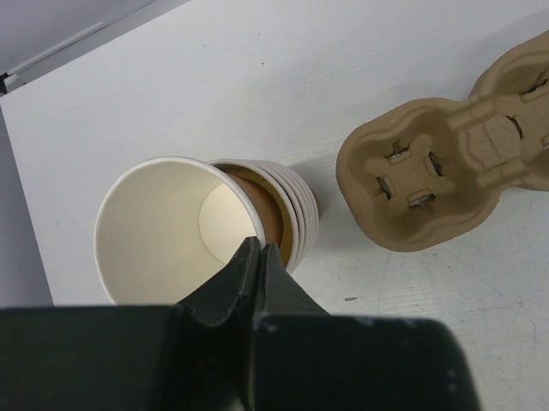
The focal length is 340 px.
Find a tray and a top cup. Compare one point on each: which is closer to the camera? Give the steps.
Tray: at (445, 163), depth ≈ 27.0 cm
Top cup: at (154, 231), depth ≈ 17.8 cm
Depths: 17.8 < 27.0
Answer: top cup
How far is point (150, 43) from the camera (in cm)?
38.5
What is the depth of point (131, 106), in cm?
39.9
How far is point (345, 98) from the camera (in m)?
0.326
